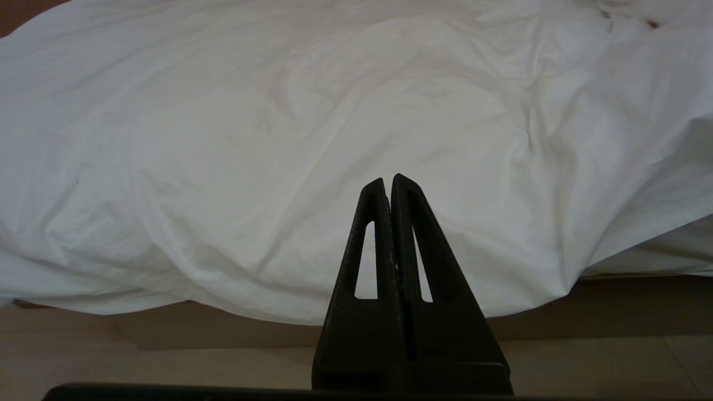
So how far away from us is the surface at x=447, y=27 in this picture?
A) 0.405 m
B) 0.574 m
B

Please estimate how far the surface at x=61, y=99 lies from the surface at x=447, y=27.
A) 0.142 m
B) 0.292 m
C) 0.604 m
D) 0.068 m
C

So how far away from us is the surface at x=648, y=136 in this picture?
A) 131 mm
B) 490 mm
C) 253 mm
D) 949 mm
C

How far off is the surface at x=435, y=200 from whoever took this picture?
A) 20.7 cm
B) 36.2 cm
B

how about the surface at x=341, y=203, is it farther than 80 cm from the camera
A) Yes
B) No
B

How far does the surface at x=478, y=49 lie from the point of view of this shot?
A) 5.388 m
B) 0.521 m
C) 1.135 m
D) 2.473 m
B

